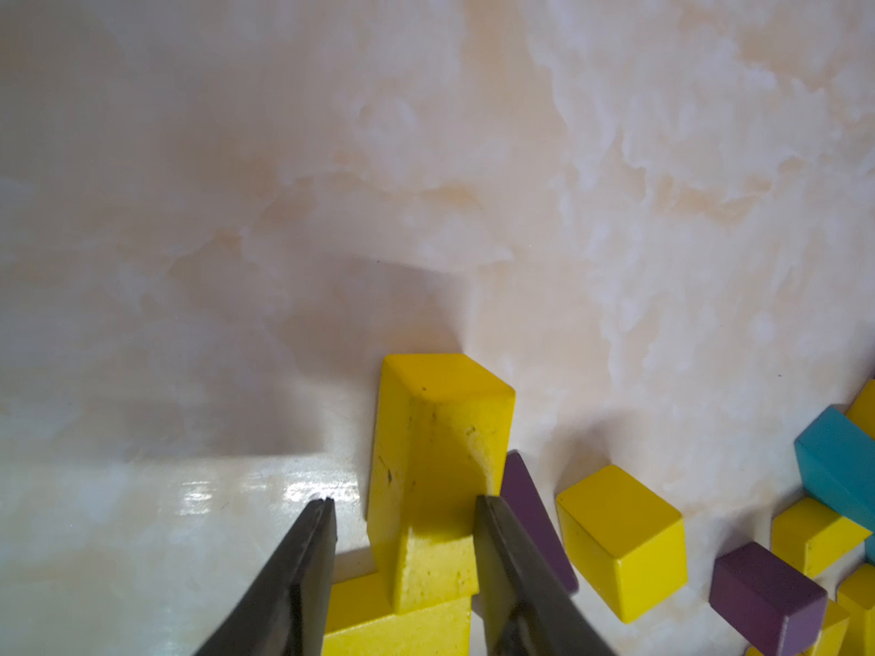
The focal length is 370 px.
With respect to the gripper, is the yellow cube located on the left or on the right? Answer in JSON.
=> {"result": "right"}
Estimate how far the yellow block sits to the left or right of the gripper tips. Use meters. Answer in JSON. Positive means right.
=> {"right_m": 0.009}
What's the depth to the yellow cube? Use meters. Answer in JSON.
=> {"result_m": 0.123}
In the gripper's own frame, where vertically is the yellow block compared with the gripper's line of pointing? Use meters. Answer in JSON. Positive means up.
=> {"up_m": 0.018}
